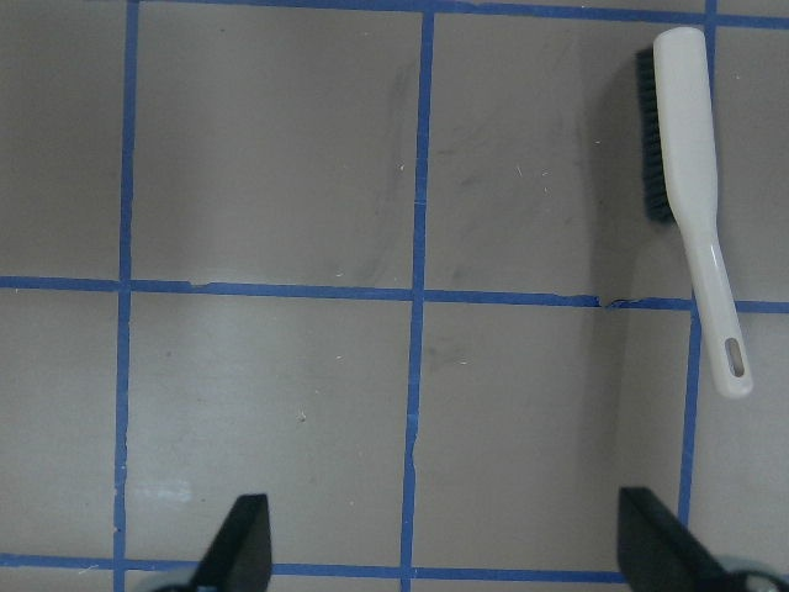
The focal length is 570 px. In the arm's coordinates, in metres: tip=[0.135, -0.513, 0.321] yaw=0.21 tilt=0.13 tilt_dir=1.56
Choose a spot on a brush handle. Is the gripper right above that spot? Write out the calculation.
Brush handle: pixel (724, 344)
Spot straight below the gripper: (405, 374)
Error right in the image ~ 0.224 m
Error up in the image ~ 0.025 m
Image right, in the arm's axes = (cos(yaw), sin(yaw)) = (cos(0.21), sin(0.21)) = (0.978, 0.208)
Image up, in the arm's axes = (-sin(yaw), cos(yaw)) = (-0.208, 0.978)
Move = error right * image right + error up * image up = 0.224 * (0.978, 0.208) + 0.025 * (-0.208, 0.978) = (0.214, 0.071) m
Target = tip + move = (0.135, -0.513) + (0.214, 0.071) = (0.349, -0.442) m
Length of the move = sqrt(0.214**2 + 0.071**2) = 0.225 m
Lined up (within 0.02 m)? 0.225 >= 0.02, so no
